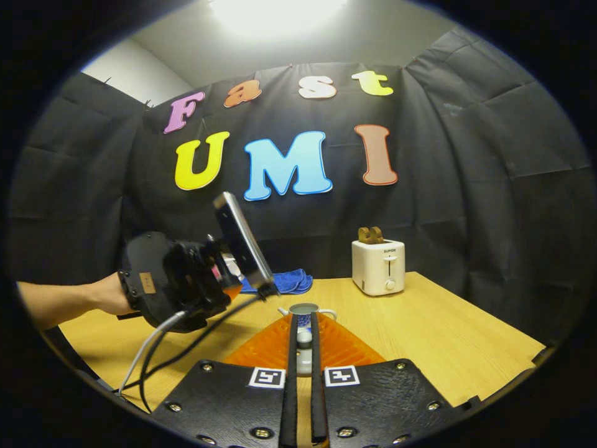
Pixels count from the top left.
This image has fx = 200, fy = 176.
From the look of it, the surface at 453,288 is 586 mm from the camera.
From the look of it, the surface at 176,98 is 842 mm from the camera.
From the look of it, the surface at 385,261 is 493 mm from the camera.
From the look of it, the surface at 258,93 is 840 mm from the camera.
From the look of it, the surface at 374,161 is 736 mm from the camera.
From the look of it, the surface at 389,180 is 729 mm from the camera.
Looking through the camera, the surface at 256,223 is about 775 mm away.
